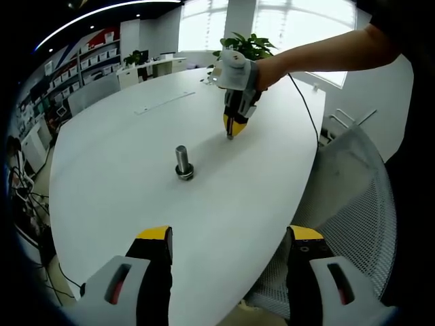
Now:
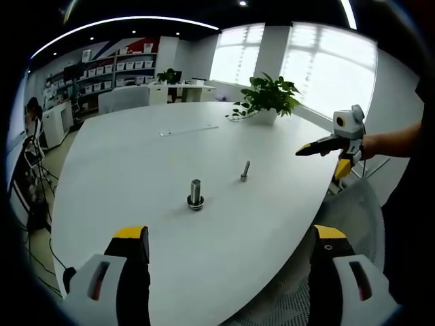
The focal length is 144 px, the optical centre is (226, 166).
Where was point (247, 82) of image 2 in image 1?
[217, 46]
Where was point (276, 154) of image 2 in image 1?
[260, 109]
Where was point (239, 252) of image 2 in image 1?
[242, 214]
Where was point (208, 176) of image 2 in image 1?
[193, 141]
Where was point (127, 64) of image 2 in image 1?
[91, 60]
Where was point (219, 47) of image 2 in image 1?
[184, 18]
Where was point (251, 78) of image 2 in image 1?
[221, 39]
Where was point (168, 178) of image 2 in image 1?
[152, 154]
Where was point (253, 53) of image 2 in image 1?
[221, 18]
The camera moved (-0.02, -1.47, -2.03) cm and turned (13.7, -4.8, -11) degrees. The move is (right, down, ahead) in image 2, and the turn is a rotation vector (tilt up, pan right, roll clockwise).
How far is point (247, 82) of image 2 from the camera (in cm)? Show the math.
In image 1: (217, 46)
Lens distortion: too large to triangulate
Depth by eye ≈ 296.4 cm
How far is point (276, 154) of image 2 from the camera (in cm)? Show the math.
In image 1: (260, 109)
Lens distortion: too large to triangulate
Depth by eye ≈ 57.5 cm
